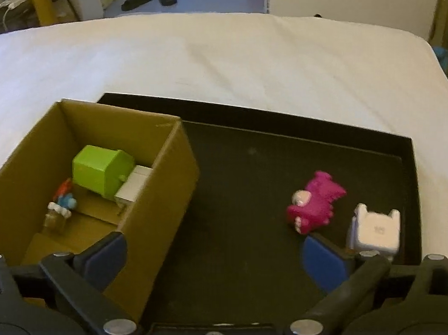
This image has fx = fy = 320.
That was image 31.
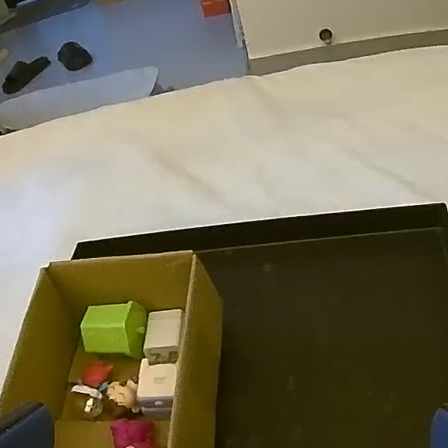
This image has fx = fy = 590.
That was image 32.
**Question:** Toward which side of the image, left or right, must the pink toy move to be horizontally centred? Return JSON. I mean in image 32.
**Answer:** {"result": "right"}

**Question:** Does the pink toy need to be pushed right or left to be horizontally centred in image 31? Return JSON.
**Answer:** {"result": "left"}

